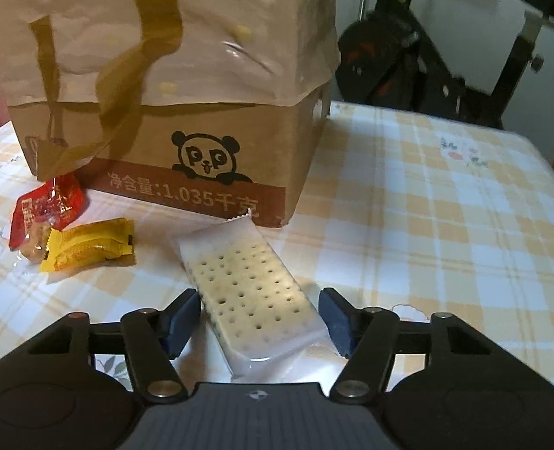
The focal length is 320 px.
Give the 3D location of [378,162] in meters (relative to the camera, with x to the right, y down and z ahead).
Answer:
(0.093, -0.057, 0.281)

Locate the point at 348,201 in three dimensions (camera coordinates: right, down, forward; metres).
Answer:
(0.054, -0.017, 0.237)

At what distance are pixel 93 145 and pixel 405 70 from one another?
117.5 centimetres

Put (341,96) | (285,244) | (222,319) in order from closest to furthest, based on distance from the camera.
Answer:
1. (222,319)
2. (285,244)
3. (341,96)

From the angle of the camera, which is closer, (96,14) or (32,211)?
(96,14)

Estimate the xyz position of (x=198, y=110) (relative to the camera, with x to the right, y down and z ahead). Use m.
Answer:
(-0.044, -0.065, 0.170)

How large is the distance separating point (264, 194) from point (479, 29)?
1283 millimetres

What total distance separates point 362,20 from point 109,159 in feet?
4.154

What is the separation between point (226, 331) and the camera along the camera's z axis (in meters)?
0.123

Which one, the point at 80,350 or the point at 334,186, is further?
the point at 334,186

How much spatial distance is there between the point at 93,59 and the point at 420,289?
0.247 metres

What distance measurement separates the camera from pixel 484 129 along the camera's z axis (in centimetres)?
37.0

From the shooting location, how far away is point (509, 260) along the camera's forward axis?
0.604ft

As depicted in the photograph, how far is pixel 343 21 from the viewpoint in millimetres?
1306

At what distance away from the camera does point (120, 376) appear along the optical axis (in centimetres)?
12.9

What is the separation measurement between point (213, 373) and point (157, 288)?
2.56 inches

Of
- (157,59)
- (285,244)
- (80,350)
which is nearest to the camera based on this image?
(80,350)

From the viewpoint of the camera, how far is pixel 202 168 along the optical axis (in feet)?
0.650

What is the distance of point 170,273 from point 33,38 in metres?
0.210

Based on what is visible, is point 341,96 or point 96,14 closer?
point 96,14

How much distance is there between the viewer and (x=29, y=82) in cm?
18.8

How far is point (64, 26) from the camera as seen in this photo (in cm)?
14.7

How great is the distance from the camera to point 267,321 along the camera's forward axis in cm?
12.6
